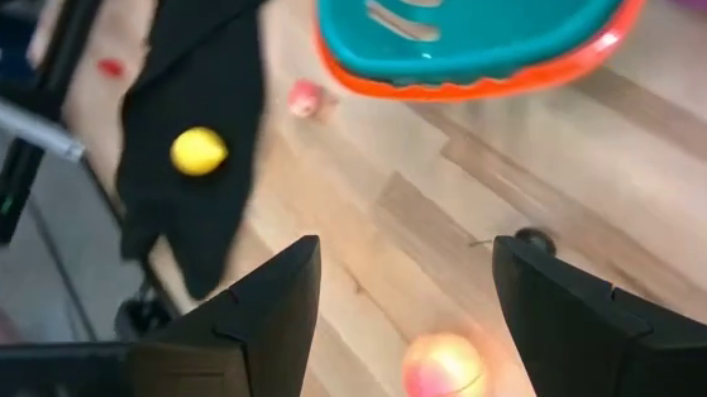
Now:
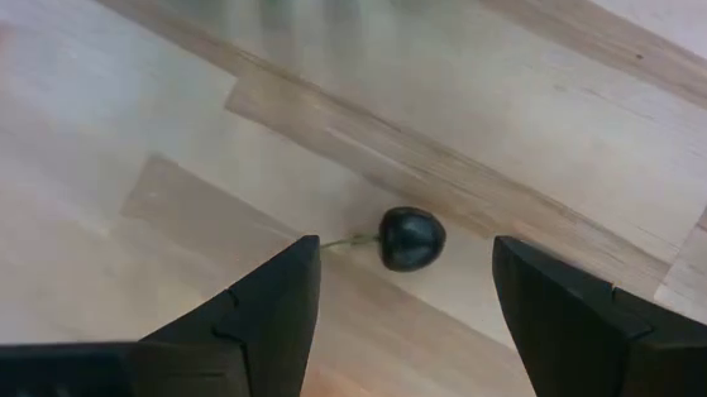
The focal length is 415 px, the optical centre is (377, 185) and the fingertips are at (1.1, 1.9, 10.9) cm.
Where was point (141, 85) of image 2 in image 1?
[397, 134]
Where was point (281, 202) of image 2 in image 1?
[462, 213]
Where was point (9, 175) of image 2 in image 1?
[326, 171]
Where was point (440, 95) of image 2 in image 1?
[573, 164]
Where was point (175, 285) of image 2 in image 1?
[397, 249]
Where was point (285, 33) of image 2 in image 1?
[480, 116]
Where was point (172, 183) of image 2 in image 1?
[404, 191]
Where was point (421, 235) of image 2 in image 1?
[540, 247]
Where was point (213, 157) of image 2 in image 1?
[428, 180]
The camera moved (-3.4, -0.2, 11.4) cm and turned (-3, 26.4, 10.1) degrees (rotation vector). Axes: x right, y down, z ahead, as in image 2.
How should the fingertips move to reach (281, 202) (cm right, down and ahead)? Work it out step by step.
Same point in image 1: (462, 213)
Lens distortion: small
With the camera's turn undone = (462, 213) rotated by (3, -26.4, -10.1) degrees = (270, 193)
Disparity in x = 270 − 281 = -11 px
Pixels from centre = 270 − 377 = -107 px
Depth = (focal length × move right − pixels from centre × move ahead) ÷ disparity = (415 × (-3.4) − (-107) × 11.4) ÷ (-11) = (-1411 − (-1219.8)) ÷ (-11) = -191.2 ÷ (-11) = 17.4 cm
Right of the camera = (x − centre x) × depth ÷ focal length = (281 − 377) × 17.4 ÷ 415 = -4.0 cm
Down from the camera = (y − centre y) × depth ÷ focal length = (202 − 185) × 17.4 ÷ 415 = 0.7 cm
Offset = (right, down, depth) − fingertips = (-4.0, 0.7, 17.4) − (1.1, 1.9, 10.9) = (-5.1, -1.2, 6.5) cm
Between the fingers? no
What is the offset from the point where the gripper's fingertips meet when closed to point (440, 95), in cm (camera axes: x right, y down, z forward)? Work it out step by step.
Same point in image 1: (573, 164)
Lens distortion: small
With the camera's turn undone = (573, 164) rotated by (3, -26.4, -10.1) degrees = (362, 130)
Disparity in x = 362 − 440 = -78 px
Pixels from centre = 362 − 377 = -15 px
Depth = (focal length × move right − pixels from centre × move ahead) ÷ disparity = (415 × (-3.4) − (-15) × 11.4) ÷ (-78) = (-1411 − (-171)) ÷ (-78) = -1240 ÷ (-78) = 15.9 cm
Right of the camera = (x − centre x) × depth ÷ focal length = (440 − 377) × 15.9 ÷ 415 = 2.4 cm
Down from the camera = (y − centre y) × depth ÷ focal length = (95 − 185) × 15.9 ÷ 415 = -3.4 cm
Offset = (right, down, depth) − fingertips = (2.4, -3.4, 15.9) − (1.1, 1.9, 10.9) = (1.3, -5.3, 5.0) cm
Between the fingers? no
